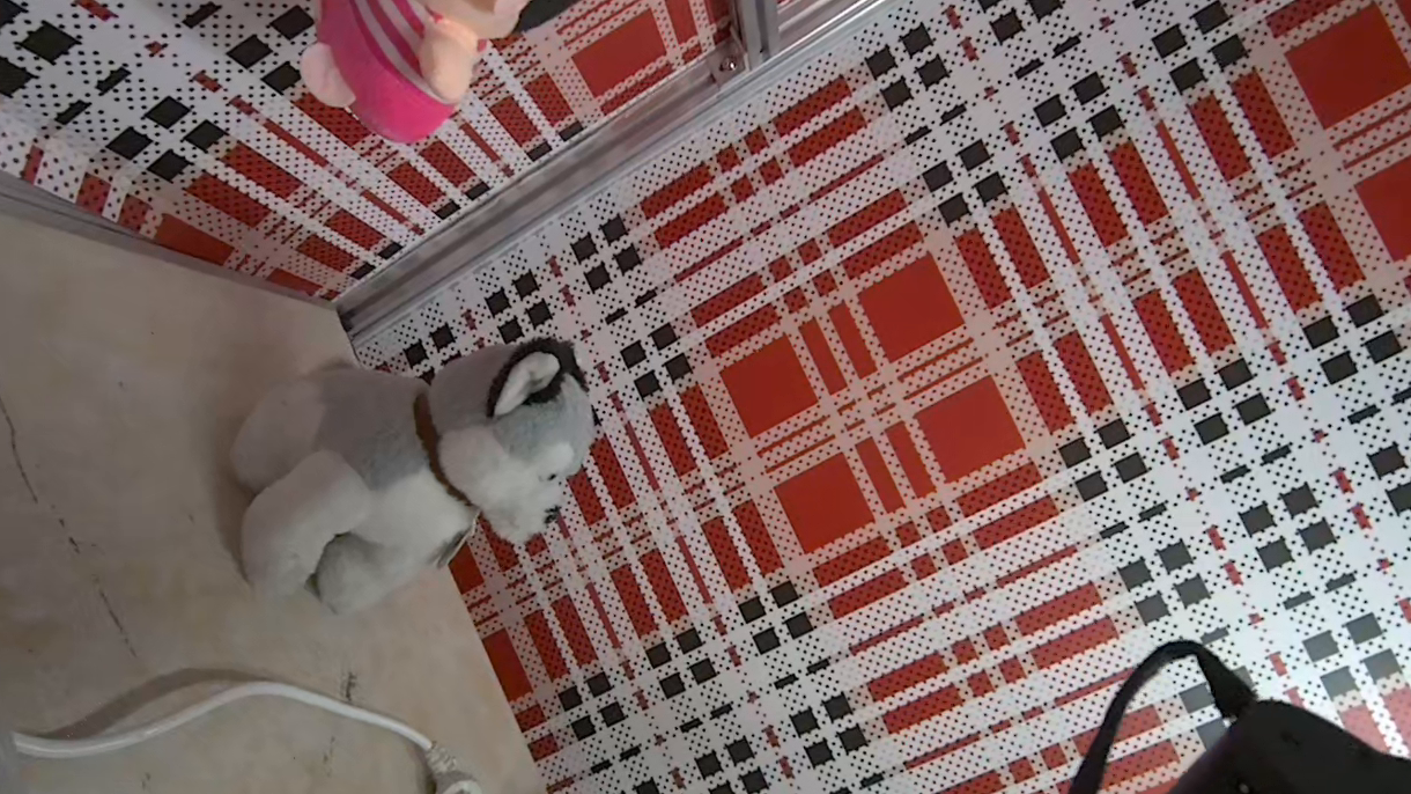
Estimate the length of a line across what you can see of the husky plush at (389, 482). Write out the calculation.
Actual span ≈ 21.2 cm
Endpoints: (252, 502), (586, 455)
Apparent span = √((586 - 252)² + (502 - 455)²) = 337 px
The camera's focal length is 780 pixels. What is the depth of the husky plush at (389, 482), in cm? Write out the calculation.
Depth = focal length × actual span / apparent span = 780 × 21.2 / 337 = 49.1 cm
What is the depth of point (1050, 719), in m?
0.69
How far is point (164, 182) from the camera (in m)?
0.55
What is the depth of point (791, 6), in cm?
68.3
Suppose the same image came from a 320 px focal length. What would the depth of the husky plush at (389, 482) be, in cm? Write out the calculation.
Depth = focal length × actual span / apparent span = 320 × 21.2 / 337 = 20.1 cm
